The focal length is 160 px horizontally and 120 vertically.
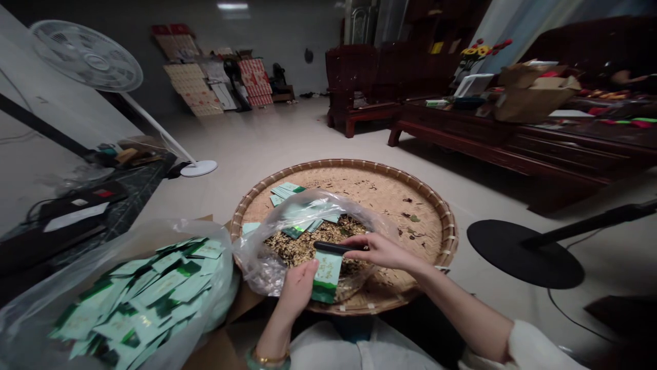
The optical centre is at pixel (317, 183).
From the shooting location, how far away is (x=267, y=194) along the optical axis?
0.709m

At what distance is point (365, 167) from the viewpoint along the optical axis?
0.732m

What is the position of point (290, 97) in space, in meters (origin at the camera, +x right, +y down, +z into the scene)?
(-0.735, -3.132, 4.370)

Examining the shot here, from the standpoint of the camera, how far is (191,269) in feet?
1.414

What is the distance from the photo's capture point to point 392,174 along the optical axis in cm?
66.2

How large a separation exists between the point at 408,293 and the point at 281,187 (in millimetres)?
593

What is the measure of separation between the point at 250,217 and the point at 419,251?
0.556m

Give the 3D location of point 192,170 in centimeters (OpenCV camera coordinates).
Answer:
(-134.0, -20.3, 171.2)

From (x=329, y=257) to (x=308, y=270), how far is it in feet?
0.164

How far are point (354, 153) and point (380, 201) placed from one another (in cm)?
135.0

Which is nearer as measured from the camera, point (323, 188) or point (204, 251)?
point (204, 251)

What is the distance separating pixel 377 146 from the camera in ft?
6.087

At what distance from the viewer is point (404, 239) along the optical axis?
466 millimetres

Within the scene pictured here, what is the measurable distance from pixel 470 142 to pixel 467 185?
515mm

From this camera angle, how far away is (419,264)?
254 millimetres

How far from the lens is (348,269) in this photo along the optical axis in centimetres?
38.4

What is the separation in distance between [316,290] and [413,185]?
53.4 cm

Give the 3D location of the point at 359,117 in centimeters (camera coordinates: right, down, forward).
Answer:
(47.0, -99.7, 178.1)

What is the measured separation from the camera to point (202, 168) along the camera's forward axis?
1660 mm
